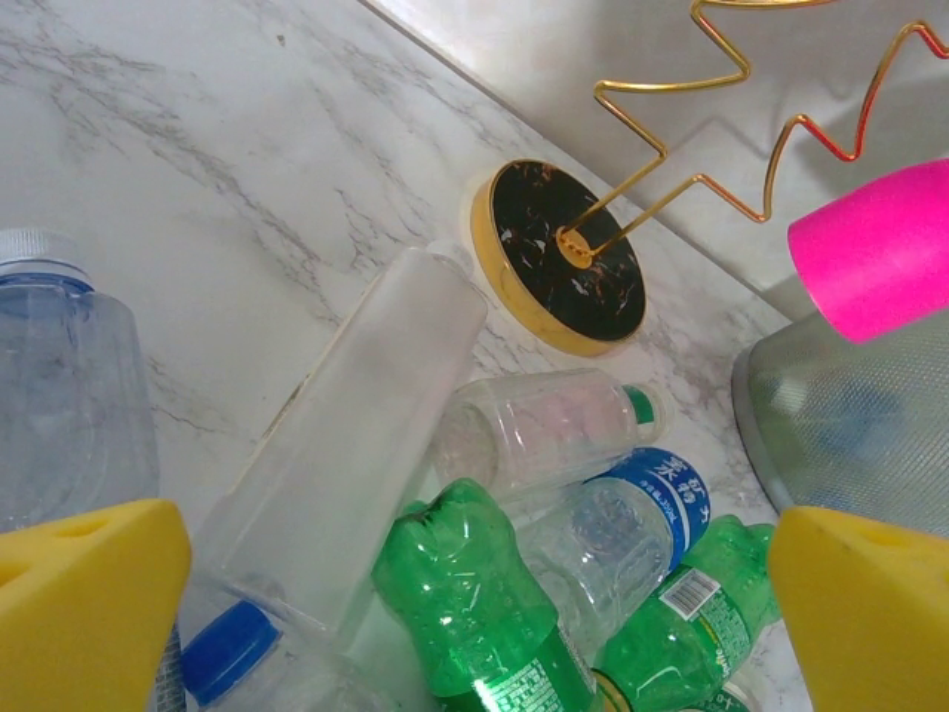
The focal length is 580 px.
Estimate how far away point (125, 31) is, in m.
0.30
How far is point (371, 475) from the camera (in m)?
0.22
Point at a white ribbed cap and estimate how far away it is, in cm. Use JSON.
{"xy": [27, 248], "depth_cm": 19.7}
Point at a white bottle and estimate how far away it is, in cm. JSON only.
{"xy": [539, 430], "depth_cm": 27.5}
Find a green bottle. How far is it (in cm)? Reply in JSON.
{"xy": [693, 631], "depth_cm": 28.4}
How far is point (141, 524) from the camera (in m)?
0.08
